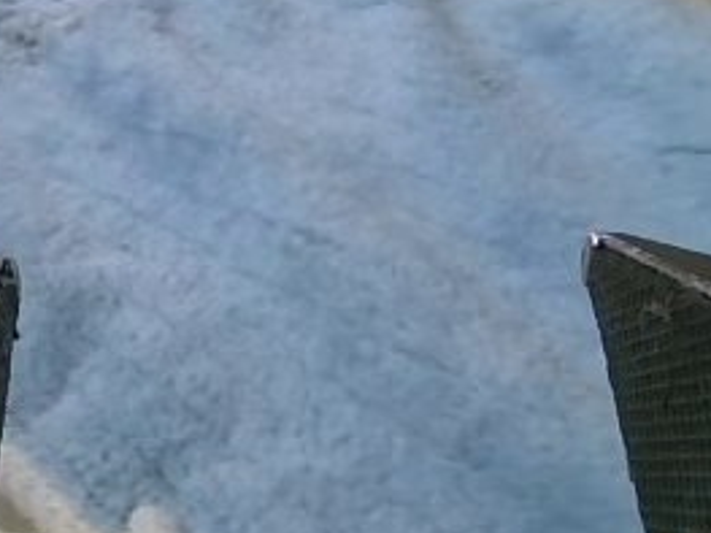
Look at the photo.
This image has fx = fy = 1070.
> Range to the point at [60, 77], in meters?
Approximately 0.281m.
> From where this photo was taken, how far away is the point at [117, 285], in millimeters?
Approximately 216mm.
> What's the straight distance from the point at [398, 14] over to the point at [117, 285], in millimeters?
Approximately 116mm.
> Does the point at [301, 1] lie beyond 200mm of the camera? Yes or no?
Yes.
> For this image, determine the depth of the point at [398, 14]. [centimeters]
Approximately 28.6cm.
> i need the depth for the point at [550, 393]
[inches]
Approximately 7.4in.
